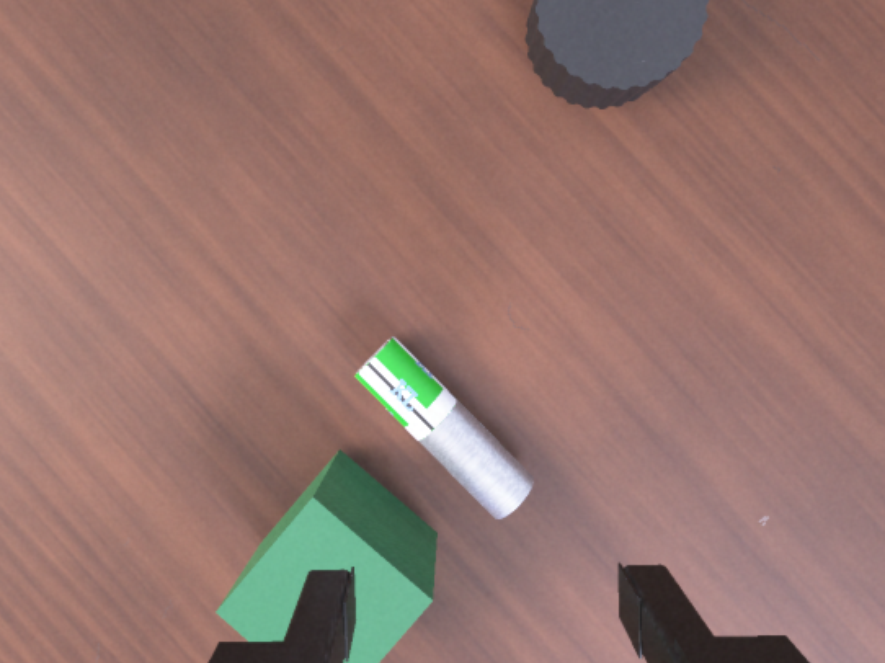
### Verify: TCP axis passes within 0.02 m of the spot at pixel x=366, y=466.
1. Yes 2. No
2

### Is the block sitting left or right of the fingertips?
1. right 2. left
2

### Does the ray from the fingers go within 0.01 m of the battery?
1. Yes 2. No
2

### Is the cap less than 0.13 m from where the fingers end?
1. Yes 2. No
2

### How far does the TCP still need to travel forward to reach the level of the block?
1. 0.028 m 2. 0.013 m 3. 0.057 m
1

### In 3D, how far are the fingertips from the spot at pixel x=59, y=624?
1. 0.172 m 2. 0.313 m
1

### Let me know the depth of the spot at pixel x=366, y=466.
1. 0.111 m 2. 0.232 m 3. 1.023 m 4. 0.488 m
2

